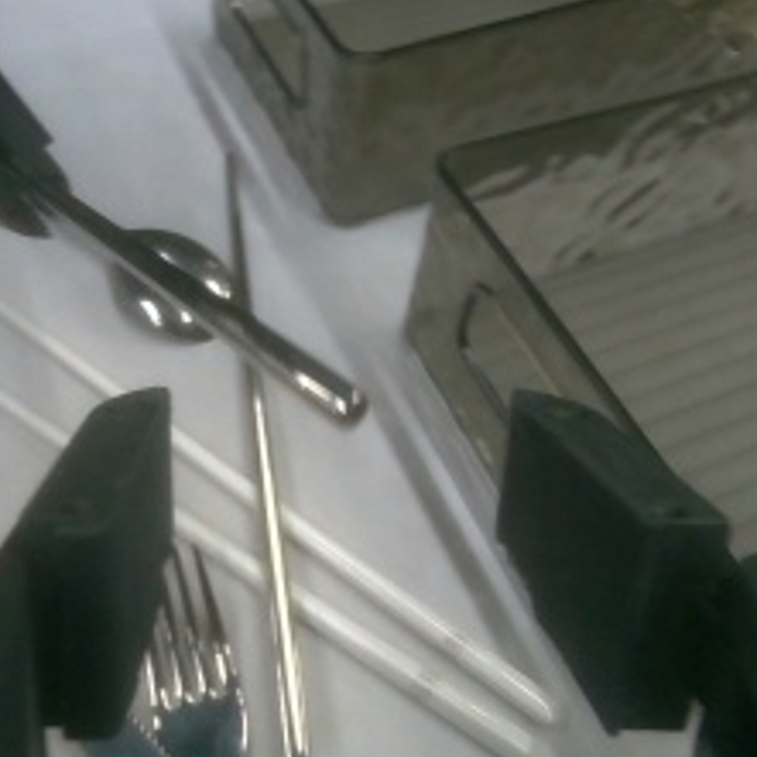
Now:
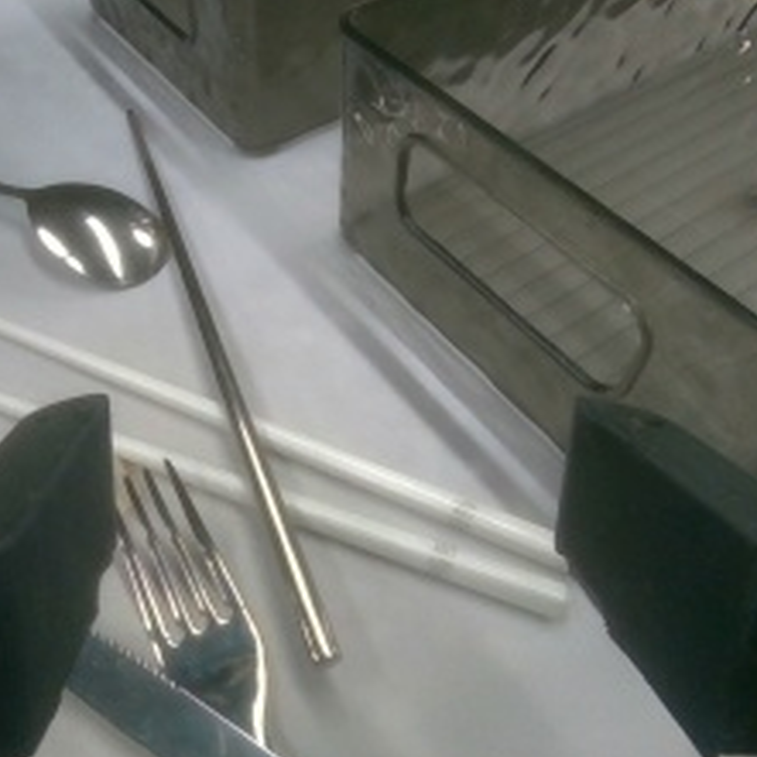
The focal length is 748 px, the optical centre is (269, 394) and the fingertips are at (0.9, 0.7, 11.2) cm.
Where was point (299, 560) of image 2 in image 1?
[294, 654]
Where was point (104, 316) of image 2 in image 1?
[166, 370]
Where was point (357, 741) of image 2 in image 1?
out of view
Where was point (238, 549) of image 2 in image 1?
[242, 630]
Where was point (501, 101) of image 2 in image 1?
[587, 225]
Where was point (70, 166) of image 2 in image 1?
[164, 202]
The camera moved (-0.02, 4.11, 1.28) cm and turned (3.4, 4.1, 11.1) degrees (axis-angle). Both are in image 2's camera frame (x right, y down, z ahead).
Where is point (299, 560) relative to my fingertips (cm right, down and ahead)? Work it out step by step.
In image 1: (294, 654)
Lens distortion: small
Without the rotation = (294, 654) rotated by (-3.4, -4.1, -11.1) degrees = (296, 699)
Shift in y = 699 - 560 = 139 px
Pixels from centre = 699 - 394 = 305 px
Depth = (focal length * move down - pixels from centre * move ahead) / shift = (748 * 4.11 - 305 * 1.28) / 139 = (3074.28 - 390.4) / 139 = 2683.88 / 139 = 19.3 cm
Right of the camera = (x - centre x) * depth / focal length = (299 - 269) * 19.3 / 748 = 0.8 cm
Down from the camera = (y - centre y) * depth / focal length = (560 - 394) * 19.3 / 748 = 4.3 cm
From the fingertips = (right, down, depth) - fingertips = (0.8, 4.3, 19.3) - (0.9, 0.7, 11.2) = (-0.1, 3.6, 8.1) cm
Is that point where the fingertips would close? no
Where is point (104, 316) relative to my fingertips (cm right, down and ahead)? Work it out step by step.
In image 1: (166, 370)
Lens distortion: small
Without the rotation = (166, 370) rotated by (-3.4, -4.1, -11.1) degrees = (113, 440)
Shift in y = 440 - 316 = 124 px
Pixels from centre = 440 - 394 = 46 px
Depth = (focal length * move down - pixels from centre * move ahead) / shift = (748 * 4.11 - 46 * 1.28) / 124 = (3074.28 - 58.88) / 124 = 3015.4 / 124 = 24.3 cm
Right of the camera = (x - centre x) * depth / focal length = (104 - 269) * 24.3 / 748 = -5.4 cm
Down from the camera = (y - centre y) * depth / focal length = (316 - 394) * 24.3 / 748 = -2.5 cm
From the fingertips = (right, down, depth) - fingertips = (-5.4, -2.5, 24.3) - (0.9, 0.7, 11.2) = (-6.3, -3.2, 13.1) cm
Is that point where the fingertips would close? no
